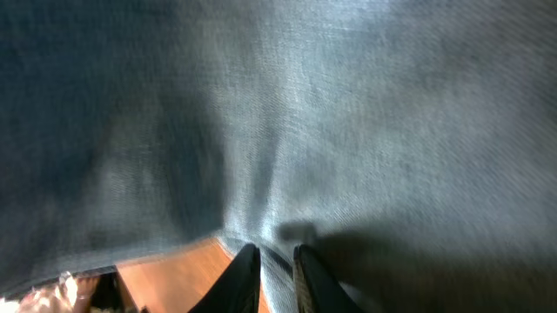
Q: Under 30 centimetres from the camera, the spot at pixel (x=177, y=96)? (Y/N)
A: Y.
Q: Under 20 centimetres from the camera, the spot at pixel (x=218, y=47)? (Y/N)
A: Y.
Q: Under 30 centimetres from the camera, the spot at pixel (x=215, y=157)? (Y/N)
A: Y.
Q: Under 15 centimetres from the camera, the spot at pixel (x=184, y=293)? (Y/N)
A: N.
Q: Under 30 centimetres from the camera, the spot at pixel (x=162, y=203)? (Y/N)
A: Y.
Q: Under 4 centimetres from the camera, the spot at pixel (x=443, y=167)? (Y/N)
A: N.
